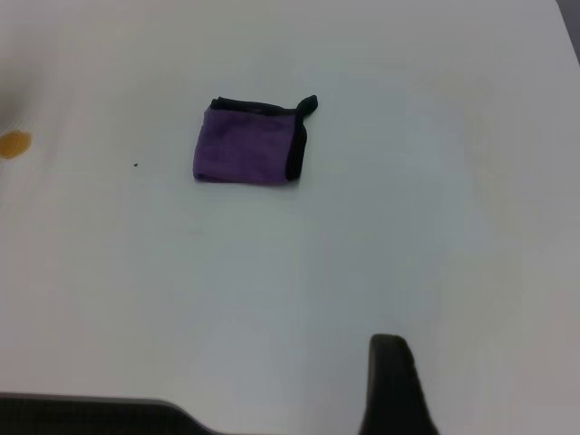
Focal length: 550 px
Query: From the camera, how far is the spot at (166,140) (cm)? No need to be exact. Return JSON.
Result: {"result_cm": 60}
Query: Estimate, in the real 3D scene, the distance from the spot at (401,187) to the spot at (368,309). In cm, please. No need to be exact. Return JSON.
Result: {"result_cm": 14}
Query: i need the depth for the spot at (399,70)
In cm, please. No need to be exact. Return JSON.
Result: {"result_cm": 64}
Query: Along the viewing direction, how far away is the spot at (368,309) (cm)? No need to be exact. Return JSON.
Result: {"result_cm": 49}
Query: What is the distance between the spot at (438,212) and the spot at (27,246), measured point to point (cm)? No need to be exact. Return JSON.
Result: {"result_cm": 40}
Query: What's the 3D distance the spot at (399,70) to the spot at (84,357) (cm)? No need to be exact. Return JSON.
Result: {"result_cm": 45}
